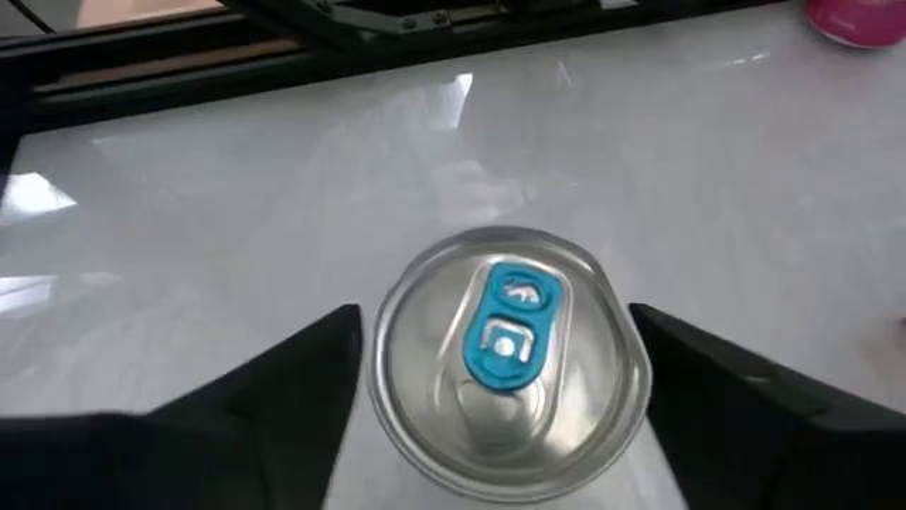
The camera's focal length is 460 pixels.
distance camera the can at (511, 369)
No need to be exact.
Looks like 86 millimeters.
